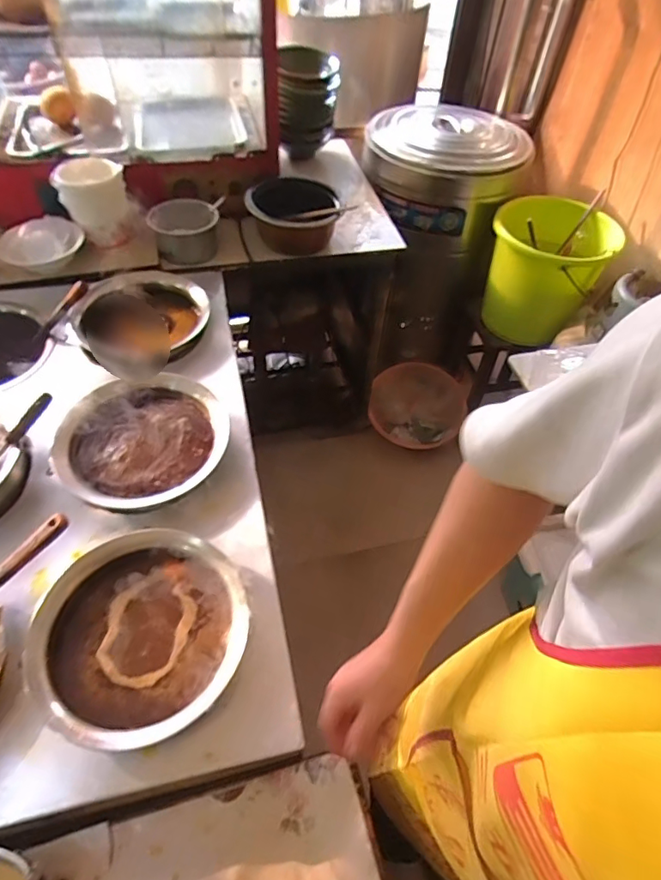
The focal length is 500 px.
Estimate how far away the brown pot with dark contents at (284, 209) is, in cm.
119.5
